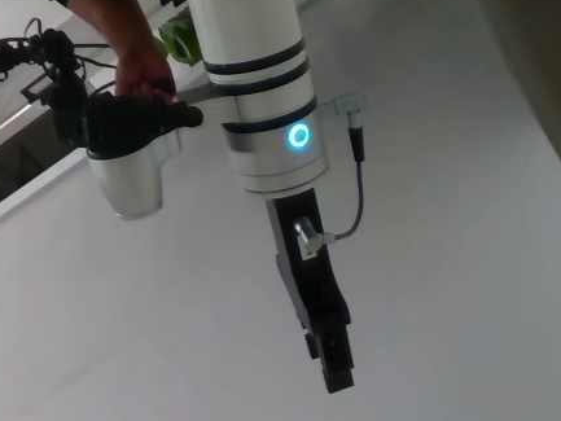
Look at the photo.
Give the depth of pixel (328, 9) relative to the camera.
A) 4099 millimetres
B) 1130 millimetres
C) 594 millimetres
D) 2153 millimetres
B
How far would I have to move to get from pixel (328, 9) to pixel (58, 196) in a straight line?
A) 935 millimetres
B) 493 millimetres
B
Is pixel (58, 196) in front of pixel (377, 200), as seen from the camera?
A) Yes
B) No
B
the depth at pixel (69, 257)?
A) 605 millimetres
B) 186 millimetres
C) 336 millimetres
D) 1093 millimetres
D
